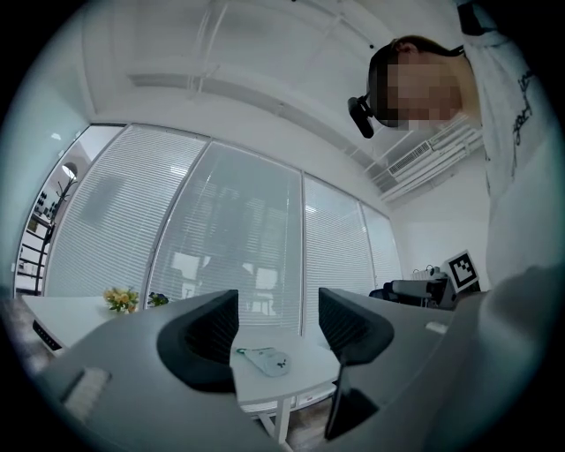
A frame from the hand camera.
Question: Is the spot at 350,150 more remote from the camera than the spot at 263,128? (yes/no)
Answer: yes

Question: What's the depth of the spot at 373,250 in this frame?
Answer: roughly 165 centimeters

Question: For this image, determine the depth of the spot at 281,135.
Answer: roughly 169 centimeters

